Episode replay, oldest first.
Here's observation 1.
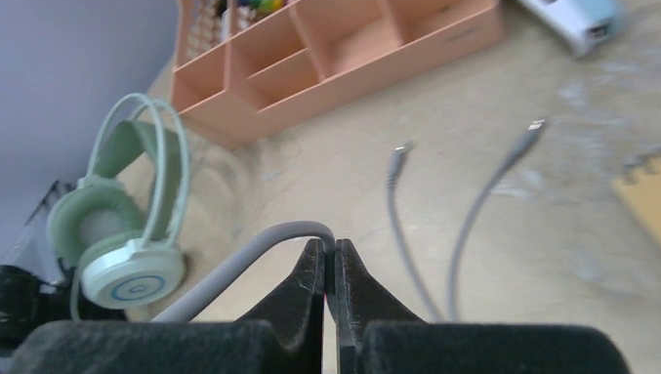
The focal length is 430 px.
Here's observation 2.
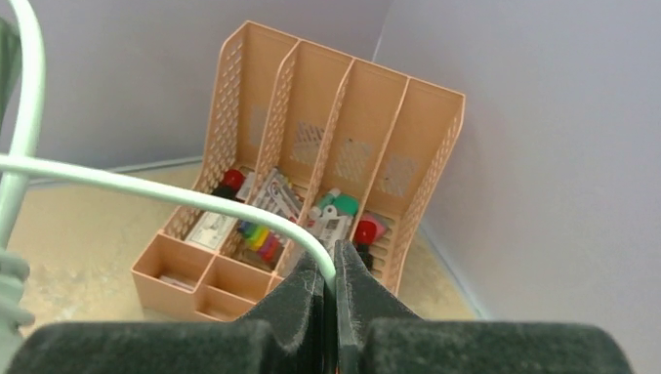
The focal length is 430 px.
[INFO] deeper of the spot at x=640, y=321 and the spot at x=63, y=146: the spot at x=63, y=146
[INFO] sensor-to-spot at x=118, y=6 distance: 593 millimetres
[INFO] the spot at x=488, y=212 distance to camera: 632 millimetres
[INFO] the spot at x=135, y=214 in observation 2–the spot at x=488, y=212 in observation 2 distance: 549 millimetres
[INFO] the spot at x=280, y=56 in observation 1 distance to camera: 455 millimetres
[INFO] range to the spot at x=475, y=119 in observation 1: 361 millimetres
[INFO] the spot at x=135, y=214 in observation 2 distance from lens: 672 millimetres
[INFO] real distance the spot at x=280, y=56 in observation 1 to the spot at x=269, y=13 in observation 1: 61 millimetres
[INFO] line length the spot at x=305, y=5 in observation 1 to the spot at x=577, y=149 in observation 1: 265 millimetres
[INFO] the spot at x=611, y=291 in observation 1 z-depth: 268 millimetres
